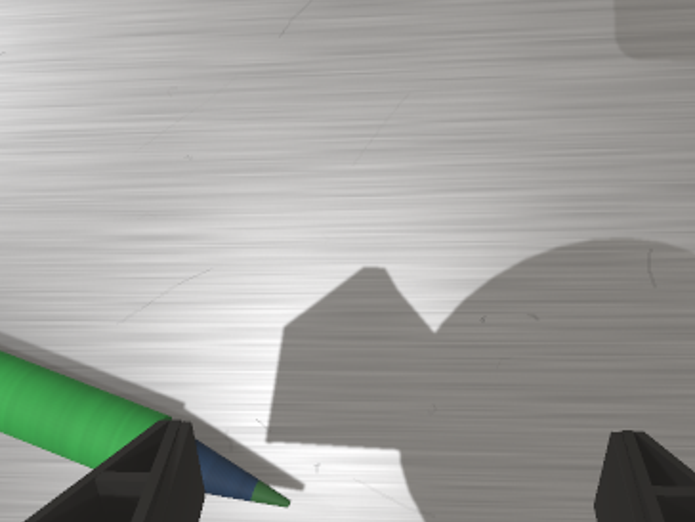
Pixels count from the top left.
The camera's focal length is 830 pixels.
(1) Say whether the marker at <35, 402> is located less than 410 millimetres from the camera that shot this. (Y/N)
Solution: Y
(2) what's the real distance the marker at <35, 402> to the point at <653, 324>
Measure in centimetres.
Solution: Approx. 15.4 centimetres
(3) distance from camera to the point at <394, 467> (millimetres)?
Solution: Approx. 211 millimetres
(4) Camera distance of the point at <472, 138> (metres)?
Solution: Approx. 0.207 metres
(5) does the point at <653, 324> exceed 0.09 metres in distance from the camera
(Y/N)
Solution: Y
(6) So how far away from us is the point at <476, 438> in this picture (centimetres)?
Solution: Approx. 20.8 centimetres
